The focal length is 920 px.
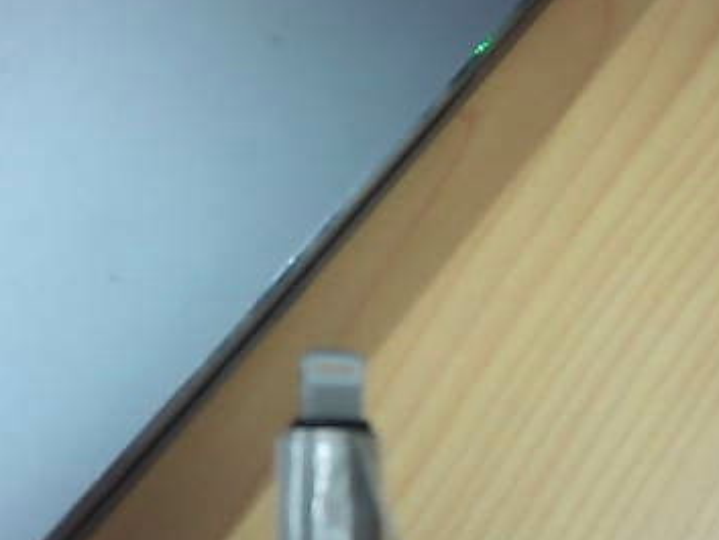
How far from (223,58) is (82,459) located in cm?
8.4

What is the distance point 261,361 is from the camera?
18.1 cm

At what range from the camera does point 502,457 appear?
0.171 m

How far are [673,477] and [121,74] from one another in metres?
0.132

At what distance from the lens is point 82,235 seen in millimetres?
173

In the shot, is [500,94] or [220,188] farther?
[500,94]

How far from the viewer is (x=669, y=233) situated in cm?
19.2

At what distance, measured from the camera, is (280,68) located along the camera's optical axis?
189 millimetres

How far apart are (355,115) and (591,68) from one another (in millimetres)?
63

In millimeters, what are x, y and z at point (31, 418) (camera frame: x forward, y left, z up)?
(157, 54, -25)

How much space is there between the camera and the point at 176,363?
16.1cm

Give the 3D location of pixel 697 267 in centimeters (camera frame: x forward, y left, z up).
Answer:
(18.8, -7.0, 0.1)

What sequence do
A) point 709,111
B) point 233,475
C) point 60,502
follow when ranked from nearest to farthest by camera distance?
point 60,502 < point 233,475 < point 709,111

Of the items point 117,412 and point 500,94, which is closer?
point 117,412

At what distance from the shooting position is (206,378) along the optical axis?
0.166 metres

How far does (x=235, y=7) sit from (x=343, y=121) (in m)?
0.035

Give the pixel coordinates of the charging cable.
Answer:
(328, 532)

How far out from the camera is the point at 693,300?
7.28 inches
